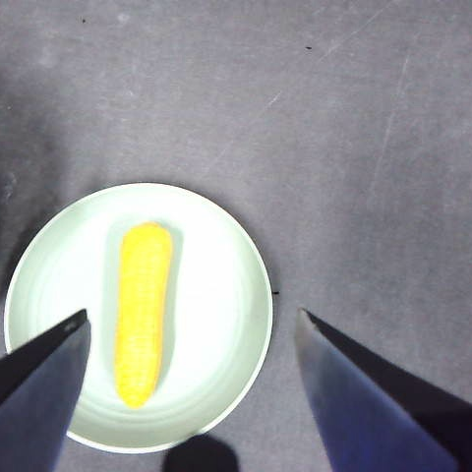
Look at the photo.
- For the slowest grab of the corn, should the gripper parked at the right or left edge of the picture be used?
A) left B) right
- B) right
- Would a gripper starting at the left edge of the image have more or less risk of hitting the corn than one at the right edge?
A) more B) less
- A) more
